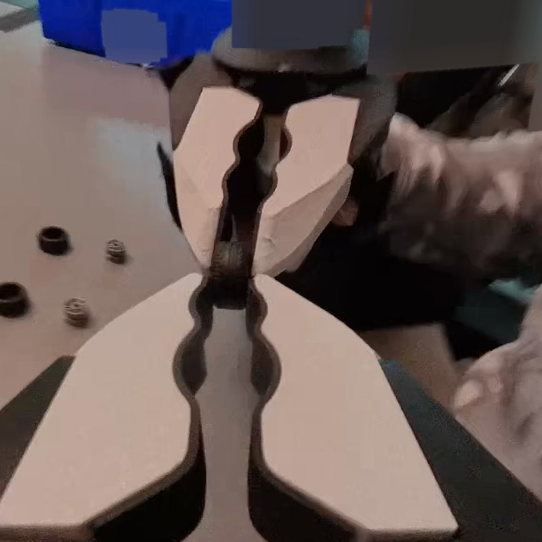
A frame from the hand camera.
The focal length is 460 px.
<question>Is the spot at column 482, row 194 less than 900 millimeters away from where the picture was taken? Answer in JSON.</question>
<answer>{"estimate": true}</answer>
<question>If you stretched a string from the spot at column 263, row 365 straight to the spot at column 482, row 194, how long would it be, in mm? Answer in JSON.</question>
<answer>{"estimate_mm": 312}</answer>
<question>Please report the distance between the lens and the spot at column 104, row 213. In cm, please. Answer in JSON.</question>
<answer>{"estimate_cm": 36.5}</answer>
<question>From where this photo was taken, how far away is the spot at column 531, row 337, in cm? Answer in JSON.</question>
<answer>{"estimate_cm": 26.0}</answer>
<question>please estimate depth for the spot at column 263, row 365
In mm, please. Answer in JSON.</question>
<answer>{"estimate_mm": 100}</answer>
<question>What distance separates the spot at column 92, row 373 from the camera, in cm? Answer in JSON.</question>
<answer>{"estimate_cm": 8.5}</answer>
